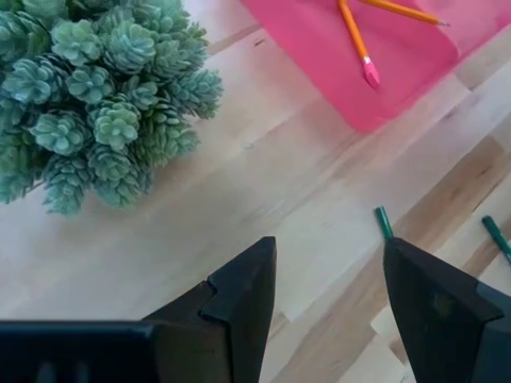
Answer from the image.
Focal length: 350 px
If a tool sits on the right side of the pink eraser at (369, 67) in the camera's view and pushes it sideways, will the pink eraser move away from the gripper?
no
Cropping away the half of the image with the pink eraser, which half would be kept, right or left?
left
